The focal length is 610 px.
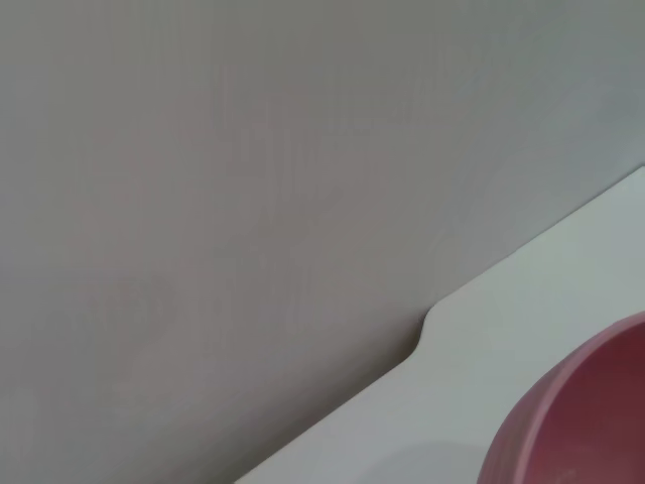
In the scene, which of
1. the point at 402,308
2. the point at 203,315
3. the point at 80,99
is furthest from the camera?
the point at 402,308

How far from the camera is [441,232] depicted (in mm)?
419

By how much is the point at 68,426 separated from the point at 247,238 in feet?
0.39

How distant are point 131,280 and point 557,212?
0.39 metres

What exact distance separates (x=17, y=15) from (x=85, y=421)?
7.39 inches

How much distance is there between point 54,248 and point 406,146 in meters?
0.19

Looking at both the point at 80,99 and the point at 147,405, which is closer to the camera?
the point at 80,99

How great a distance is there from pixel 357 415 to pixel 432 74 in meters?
0.21

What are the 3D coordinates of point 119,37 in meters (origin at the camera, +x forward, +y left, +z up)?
(0.212, 0.067, 0.071)

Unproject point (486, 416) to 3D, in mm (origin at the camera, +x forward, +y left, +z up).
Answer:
(389, -107, -109)

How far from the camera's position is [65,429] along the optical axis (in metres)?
0.29

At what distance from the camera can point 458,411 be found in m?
0.39

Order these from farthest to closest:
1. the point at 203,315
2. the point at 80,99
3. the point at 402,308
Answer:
the point at 402,308 → the point at 203,315 → the point at 80,99

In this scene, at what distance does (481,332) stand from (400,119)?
0.19 meters

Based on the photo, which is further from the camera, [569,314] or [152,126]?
[569,314]

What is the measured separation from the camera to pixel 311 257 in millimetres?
341

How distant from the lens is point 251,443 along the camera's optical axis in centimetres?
39.6

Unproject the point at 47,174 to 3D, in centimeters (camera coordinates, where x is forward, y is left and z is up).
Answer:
(22.0, 9.5, 2.5)

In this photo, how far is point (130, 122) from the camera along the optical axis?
23.0 centimetres

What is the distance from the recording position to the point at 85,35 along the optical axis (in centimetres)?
20.4

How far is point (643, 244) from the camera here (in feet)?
1.70

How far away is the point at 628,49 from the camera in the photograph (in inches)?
17.86

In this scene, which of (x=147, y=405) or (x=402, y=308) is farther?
(x=402, y=308)
